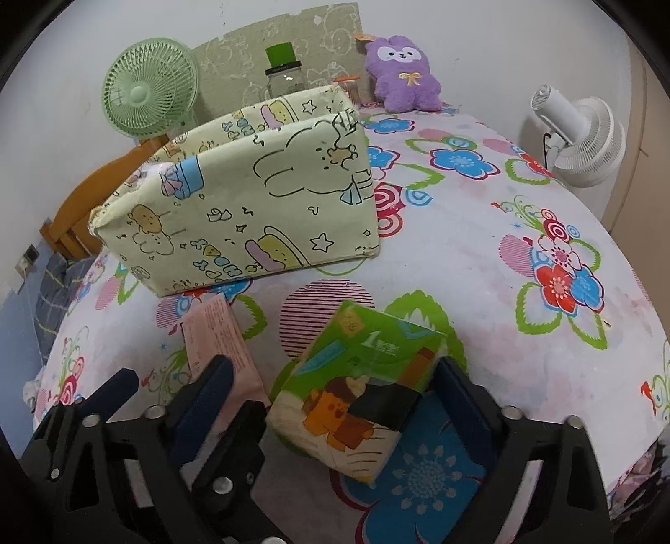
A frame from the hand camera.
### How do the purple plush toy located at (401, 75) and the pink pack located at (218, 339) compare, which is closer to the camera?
the pink pack

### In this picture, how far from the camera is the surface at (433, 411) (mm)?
approx. 104 millimetres

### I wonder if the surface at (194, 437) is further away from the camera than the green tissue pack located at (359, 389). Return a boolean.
false

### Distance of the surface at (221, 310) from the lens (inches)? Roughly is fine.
approx. 6 inches

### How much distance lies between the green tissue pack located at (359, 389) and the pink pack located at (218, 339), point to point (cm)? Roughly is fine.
approx. 10 centimetres

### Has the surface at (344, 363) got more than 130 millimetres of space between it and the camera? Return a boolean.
false

